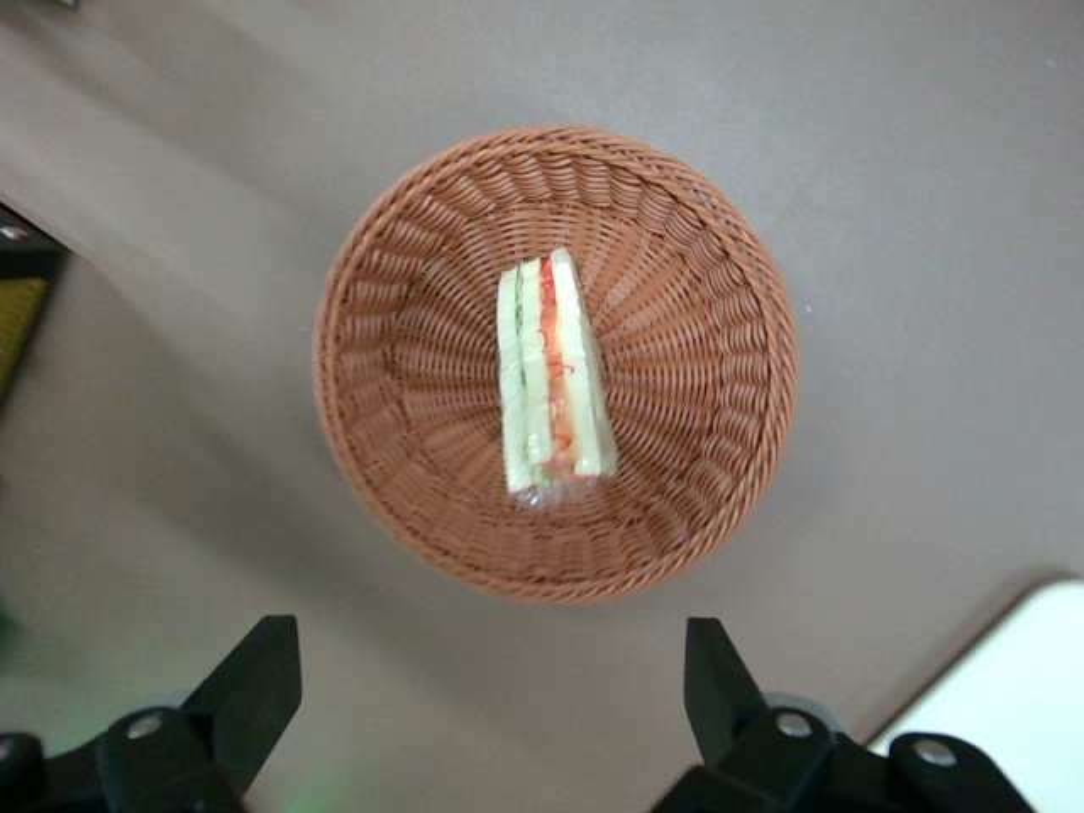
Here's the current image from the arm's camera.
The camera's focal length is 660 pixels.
**Does the basket at <712, 458> measure over 20 cm across? Return a boolean.**
True

**Which way, up or down in the image, would the sandwich have to slide to end up at the tray at <1017, 695>?**
Down

**Imagine sliding the basket at <712, 458> to where the sandwich at <549, 375> is: how far left/right, up/down and forward/back does it go, by the camera's axes?**
Left by 10.6 cm, up by 5.0 cm and back by 7.1 cm

**The sandwich stays put; if you carried the tray at <1017, 695> there, would you move it right or left across the image?**
Left

